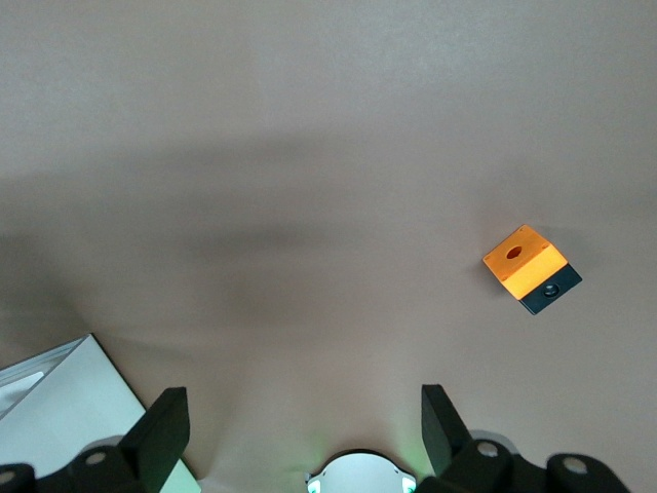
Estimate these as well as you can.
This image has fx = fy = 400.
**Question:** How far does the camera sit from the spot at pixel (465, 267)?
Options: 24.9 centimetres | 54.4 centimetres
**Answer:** 54.4 centimetres

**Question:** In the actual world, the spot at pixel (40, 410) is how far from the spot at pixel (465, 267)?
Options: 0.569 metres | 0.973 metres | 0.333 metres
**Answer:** 0.569 metres

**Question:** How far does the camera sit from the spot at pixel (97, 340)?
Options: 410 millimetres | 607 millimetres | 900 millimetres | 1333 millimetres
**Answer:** 607 millimetres

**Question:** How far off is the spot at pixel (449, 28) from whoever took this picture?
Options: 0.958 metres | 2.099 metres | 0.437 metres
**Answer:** 0.437 metres

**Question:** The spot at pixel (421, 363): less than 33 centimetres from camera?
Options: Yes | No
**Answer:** No

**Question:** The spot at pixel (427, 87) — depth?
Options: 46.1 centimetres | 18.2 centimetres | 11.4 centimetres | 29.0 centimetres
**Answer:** 46.1 centimetres

